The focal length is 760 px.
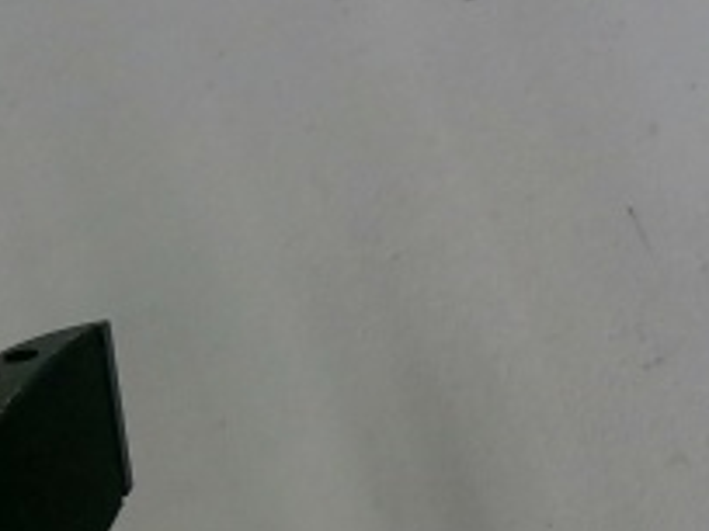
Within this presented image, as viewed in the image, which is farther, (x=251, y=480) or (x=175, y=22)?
(x=175, y=22)

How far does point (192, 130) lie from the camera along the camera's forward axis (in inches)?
9.40

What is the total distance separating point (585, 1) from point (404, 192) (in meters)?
0.085

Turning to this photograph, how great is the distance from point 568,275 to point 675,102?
2.55 inches

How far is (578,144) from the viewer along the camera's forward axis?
227mm

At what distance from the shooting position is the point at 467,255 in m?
0.221

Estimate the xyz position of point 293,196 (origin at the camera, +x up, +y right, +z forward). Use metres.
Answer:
(0.021, -0.018, 0.231)

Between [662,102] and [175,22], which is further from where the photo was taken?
[175,22]

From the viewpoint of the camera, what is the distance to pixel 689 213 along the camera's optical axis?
0.218 meters

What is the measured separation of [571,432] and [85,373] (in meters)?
0.151

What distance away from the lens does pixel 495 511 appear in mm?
203

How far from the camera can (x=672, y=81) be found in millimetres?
229

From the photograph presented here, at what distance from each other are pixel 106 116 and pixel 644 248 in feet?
0.555

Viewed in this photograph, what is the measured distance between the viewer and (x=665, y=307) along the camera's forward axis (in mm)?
212

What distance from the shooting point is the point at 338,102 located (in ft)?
0.777

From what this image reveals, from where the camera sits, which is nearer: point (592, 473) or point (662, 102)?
point (592, 473)

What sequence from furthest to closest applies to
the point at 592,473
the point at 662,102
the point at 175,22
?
1. the point at 175,22
2. the point at 662,102
3. the point at 592,473

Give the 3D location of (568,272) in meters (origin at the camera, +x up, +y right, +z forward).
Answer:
(-0.002, 0.063, 0.217)

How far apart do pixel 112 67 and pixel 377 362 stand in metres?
0.126

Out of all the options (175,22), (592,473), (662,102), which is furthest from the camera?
(175,22)

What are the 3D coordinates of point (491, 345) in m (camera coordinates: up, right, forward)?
(-0.023, 0.040, 0.214)

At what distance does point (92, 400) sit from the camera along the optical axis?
9.4cm

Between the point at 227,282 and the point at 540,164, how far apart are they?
0.327 ft
